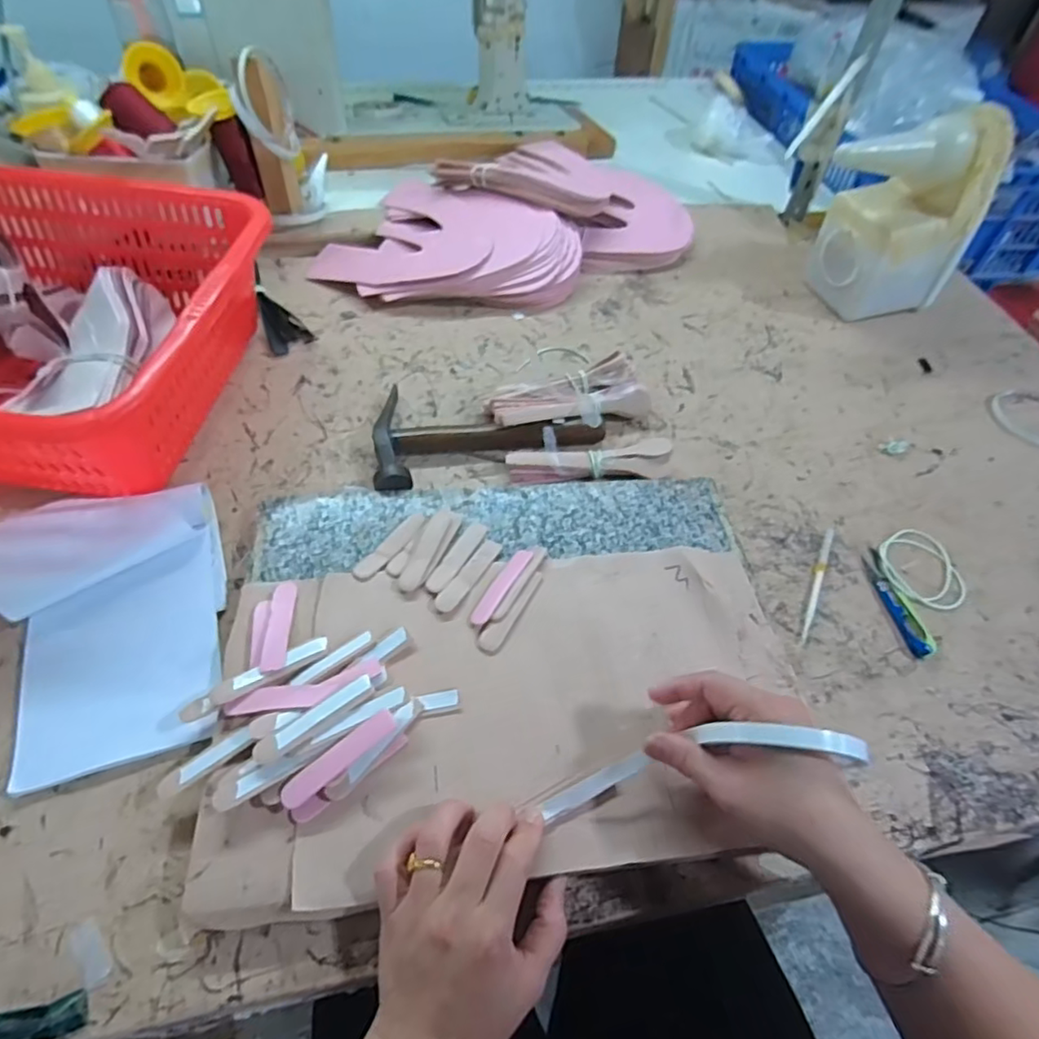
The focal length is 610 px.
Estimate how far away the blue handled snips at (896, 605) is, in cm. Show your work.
Endpoints: (866, 559), (929, 657)
Real size ≈ 9.8 cm
Size in pixels = √((929 − 866)² + (657 − 559)²) = 117 px
Depth = focal length × real size ÷ size in pixels = 610 × 9.8 ÷ 117 = 51.1 cm
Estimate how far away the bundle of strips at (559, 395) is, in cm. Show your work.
Endpoints: (486, 403), (649, 395)
Real size ≈ 15.9 cm
Size in pixels = √((649 − 486)² + (403 − 395)²) = 163 px
Depth = focal length × real size ÷ size in pixels = 610 × 15.9 ÷ 163 = 59.5 cm
